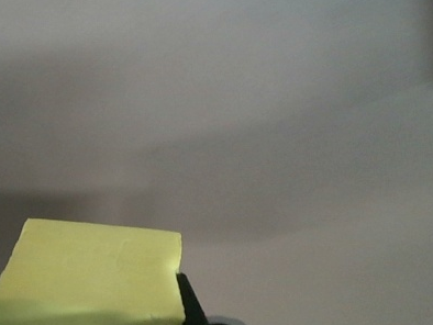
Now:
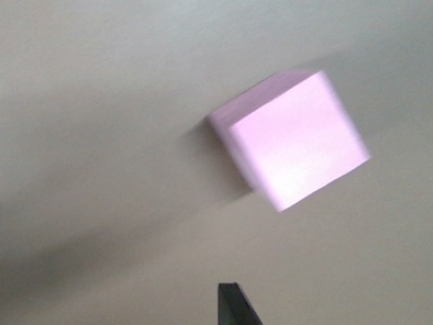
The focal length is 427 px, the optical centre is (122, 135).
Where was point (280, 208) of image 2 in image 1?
out of view
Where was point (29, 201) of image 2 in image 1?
[214, 32]
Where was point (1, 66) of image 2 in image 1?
out of view
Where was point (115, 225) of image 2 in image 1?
[307, 85]
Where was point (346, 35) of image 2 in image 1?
out of view
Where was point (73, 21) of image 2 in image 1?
out of view
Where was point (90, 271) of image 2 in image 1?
[259, 138]
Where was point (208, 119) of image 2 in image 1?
out of view
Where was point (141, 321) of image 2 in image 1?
[295, 208]
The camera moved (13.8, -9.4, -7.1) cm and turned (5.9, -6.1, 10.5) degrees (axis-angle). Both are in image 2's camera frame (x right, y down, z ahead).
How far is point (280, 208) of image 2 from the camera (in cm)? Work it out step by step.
Match in image 1: out of view, so can't triangulate
Depth ≈ 25.3 cm
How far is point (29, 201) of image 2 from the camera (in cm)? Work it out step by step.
Match in image 1: (214, 32)
Lens distortion: small
With the camera's turn undone = (214, 32) rotated by (-5.9, 6.1, -10.5) degrees = (243, 56)
Disparity in x = 243 − 29 = 214 px
Pixels from centre = 243 − 122 = 121 px
Depth = (focal length × move right − pixels from centre × move ahead) / disparity = (427 × 13.8 − 121 × (-7.1)) / 214 = (5892.6 − (-859.1)) / 214 = 6751.7 / 214 = 31.6 cm
